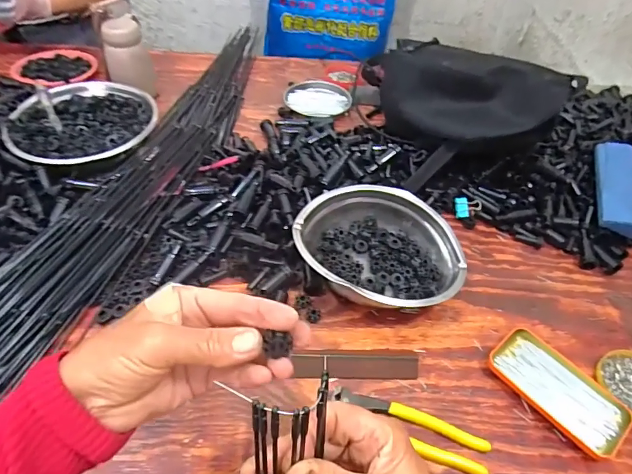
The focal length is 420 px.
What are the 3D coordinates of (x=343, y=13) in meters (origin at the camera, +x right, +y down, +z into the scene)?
(0.101, -0.835, 1.588)

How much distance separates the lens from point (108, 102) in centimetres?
78.3

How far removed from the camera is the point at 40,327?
48.4 cm

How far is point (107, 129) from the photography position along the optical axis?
0.710m

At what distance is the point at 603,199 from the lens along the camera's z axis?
2.092 ft

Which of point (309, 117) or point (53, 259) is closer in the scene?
point (53, 259)

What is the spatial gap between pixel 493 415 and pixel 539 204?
34.6 centimetres

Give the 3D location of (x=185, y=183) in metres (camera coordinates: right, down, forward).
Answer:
(-0.199, -0.083, 0.650)

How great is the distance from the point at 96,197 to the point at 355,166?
0.383 m

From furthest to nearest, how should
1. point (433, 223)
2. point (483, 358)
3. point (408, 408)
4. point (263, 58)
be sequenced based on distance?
point (263, 58)
point (433, 223)
point (483, 358)
point (408, 408)

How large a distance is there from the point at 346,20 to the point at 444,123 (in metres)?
1.122

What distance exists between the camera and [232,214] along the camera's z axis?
1.961 ft

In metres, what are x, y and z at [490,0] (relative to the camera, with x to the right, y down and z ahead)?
(0.722, -0.979, 1.759)

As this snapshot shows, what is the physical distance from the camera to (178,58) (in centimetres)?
103.4

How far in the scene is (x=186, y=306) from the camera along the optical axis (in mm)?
273

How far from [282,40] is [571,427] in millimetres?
1550

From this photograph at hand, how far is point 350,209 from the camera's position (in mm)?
626

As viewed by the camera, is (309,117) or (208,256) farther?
(309,117)

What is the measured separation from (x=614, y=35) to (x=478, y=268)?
38.28 inches

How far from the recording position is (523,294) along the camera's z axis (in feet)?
1.919

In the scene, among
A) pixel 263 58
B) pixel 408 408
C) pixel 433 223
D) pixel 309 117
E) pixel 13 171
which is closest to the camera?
pixel 408 408

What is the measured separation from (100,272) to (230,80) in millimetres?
557

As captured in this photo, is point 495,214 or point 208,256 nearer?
point 208,256
